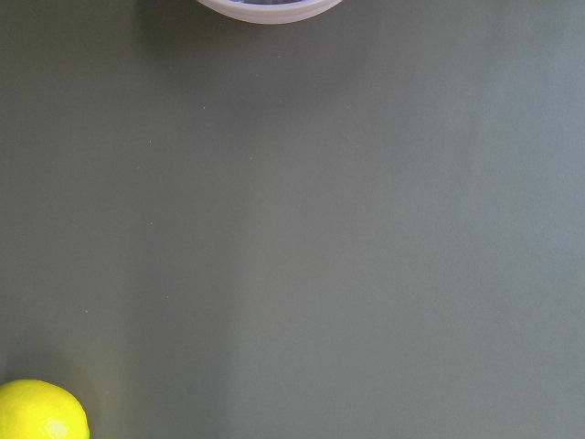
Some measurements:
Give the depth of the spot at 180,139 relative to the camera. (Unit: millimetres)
360mm

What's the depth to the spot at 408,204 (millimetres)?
363mm

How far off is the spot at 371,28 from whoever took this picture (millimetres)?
356mm

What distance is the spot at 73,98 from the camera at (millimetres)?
358mm

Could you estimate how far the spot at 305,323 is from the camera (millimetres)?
368mm

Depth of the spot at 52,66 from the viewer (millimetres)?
357mm

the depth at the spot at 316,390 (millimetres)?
370mm

